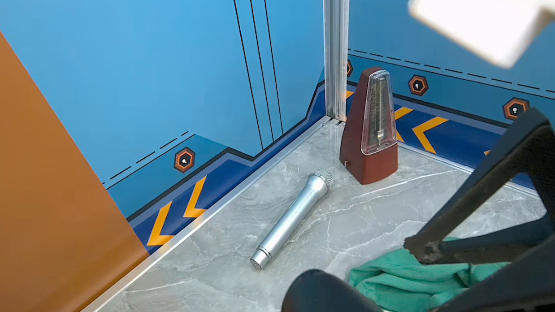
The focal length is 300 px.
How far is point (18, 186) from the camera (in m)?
0.384
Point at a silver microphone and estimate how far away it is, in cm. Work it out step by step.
Location: (318, 182)
Edge pixels: (256, 268), (328, 170)
Size in the image = √((328 − 256)² + (268 − 170)²) = 122 px
Physical size ≈ 23.4 cm
Depth = focal length × physical size ÷ size in the image = 300 × 23.4 ÷ 122 = 57.5 cm
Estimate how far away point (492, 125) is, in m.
0.634
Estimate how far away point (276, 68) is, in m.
0.662
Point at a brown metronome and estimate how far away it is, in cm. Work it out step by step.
Location: (369, 141)
Edge pixels: (362, 72), (370, 183)
Size in the image = √((370 − 362)² + (183 − 72)²) = 111 px
Physical size ≈ 20.6 cm
Depth = focal length × physical size ÷ size in the image = 300 × 20.6 ÷ 111 = 55.7 cm
